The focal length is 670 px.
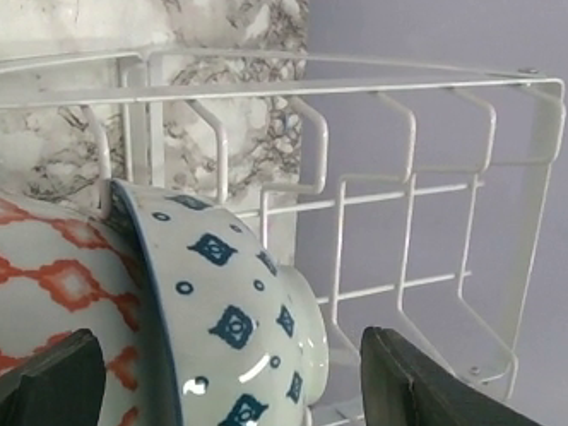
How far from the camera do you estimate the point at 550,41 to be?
0.537m

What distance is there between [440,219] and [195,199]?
1.452 ft

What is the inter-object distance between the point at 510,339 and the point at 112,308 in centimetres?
24.4

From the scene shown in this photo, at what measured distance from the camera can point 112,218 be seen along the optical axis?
0.197 m

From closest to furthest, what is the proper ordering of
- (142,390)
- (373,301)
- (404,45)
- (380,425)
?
(380,425), (142,390), (404,45), (373,301)

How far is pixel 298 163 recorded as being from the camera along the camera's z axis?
23.30 inches

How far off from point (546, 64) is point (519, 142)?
65mm

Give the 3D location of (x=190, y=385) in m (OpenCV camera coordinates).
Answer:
(-0.022, 0.042, 0.158)

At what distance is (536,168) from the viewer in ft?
1.040

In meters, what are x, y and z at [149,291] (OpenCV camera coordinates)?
(-0.036, 0.021, 0.179)

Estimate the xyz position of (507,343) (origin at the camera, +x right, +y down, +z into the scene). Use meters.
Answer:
(0.116, 0.068, 0.347)

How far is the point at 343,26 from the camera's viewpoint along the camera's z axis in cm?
59.7

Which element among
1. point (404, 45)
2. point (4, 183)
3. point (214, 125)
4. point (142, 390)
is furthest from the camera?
point (404, 45)

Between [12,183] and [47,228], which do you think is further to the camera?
[12,183]

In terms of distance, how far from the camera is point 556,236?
571mm

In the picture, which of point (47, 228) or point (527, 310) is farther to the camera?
point (527, 310)

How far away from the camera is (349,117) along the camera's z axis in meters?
0.617

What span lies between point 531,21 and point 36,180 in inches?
16.11

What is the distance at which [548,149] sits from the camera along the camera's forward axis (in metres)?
0.306

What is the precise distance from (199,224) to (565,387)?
522 millimetres

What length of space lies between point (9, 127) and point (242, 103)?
21.6cm

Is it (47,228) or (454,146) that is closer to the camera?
(47,228)

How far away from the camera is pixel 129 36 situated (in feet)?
1.136
